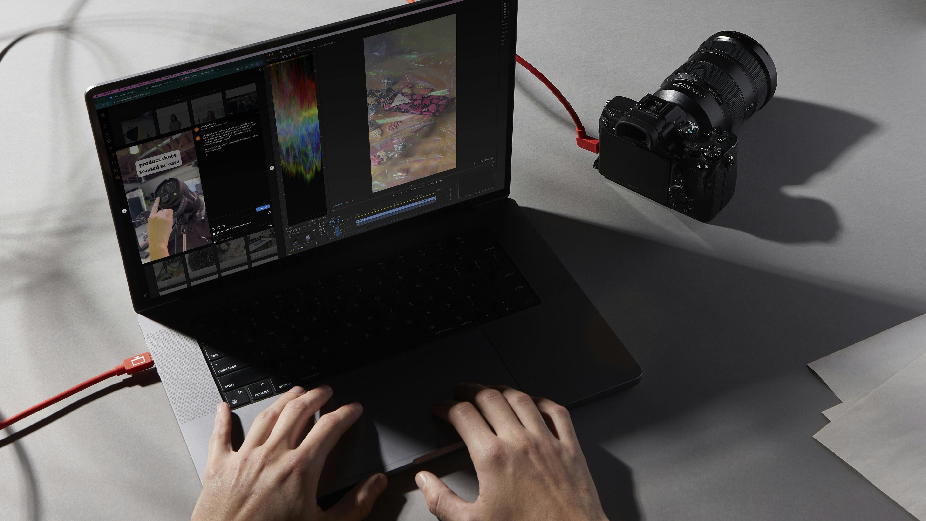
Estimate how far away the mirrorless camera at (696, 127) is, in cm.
109.7
